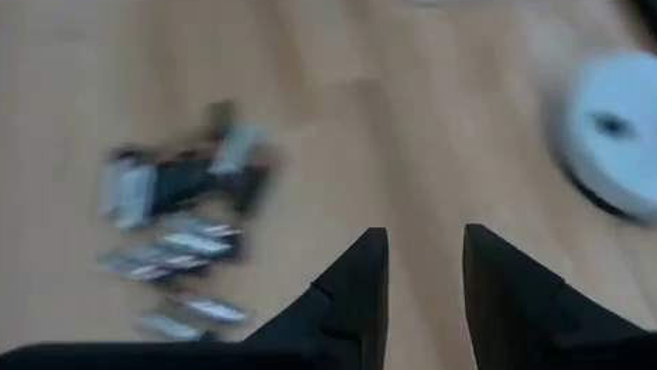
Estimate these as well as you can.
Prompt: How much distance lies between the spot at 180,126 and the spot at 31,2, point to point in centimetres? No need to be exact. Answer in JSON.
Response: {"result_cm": 15}

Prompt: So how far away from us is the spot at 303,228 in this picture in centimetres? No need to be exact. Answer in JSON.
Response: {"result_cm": 28}

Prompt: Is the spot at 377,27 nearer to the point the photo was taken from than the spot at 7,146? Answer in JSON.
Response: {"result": false}

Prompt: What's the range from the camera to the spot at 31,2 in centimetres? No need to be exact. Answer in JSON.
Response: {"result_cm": 34}

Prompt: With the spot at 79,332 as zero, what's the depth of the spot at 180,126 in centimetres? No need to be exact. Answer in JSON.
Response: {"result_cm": 5}

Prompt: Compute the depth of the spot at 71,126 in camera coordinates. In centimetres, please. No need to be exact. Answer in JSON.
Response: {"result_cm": 30}

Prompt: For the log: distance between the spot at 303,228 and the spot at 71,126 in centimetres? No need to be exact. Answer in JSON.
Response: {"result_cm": 16}

